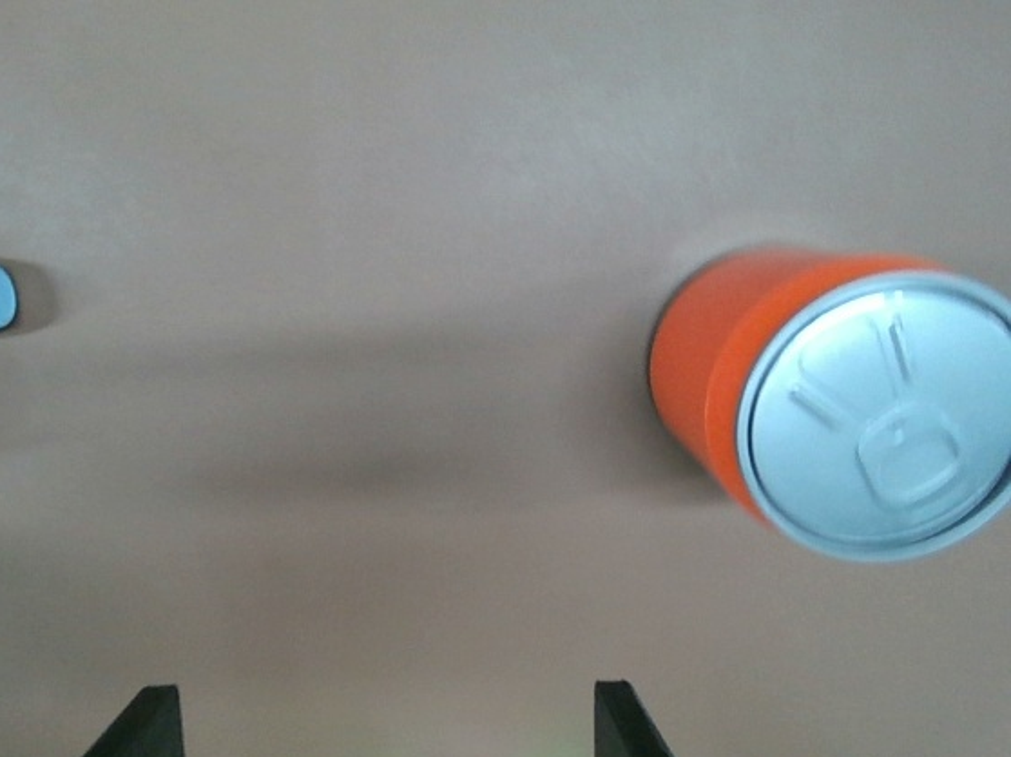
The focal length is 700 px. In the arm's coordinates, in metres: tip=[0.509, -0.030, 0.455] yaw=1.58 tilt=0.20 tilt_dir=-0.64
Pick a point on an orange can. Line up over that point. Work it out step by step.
Orange can: pixel (832, 384)
Going straight down, the gripper lands at: (481, 363)
Offset right in the image ≈ 0.203 m
Offset up in the image ≈ 0.024 m, ignoring height (the point only appears below the landing spot because of the viewpoint)
Image right, in the arm's axes = (cos(yaw), sin(yaw)) = (cos(1.58), sin(1.58)) = (-0.009, 1.000)
Image up, in the arm's axes = (-sin(yaw), cos(yaw)) = (-1.000, -0.009)
Move = offset right * image right + offset up * image up = 0.203 * (-0.009, 1.000) + 0.024 * (-1.000, -0.009) = (-0.026, 0.203) m
Goal = tip + move = (0.509, -0.030) + (-0.026, 0.203) = (0.483, 0.173) m
Length of the move = sqrt((-0.026)^2 + 0.203^2) = 0.205 m
Lined up before the move (within 0.02 m)? 0.205 >= 0.02, so no
